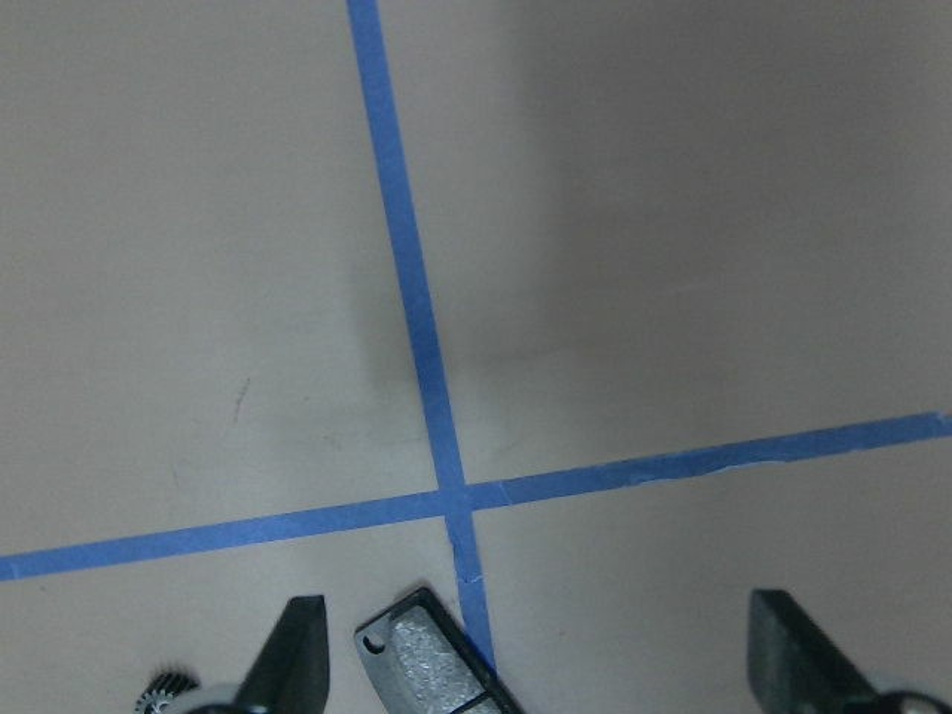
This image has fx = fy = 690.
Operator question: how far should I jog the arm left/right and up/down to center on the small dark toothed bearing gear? That's 13.2 centimetres left and 7.8 centimetres down.
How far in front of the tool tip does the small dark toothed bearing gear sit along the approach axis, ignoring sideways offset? Something like 9.3 centimetres.
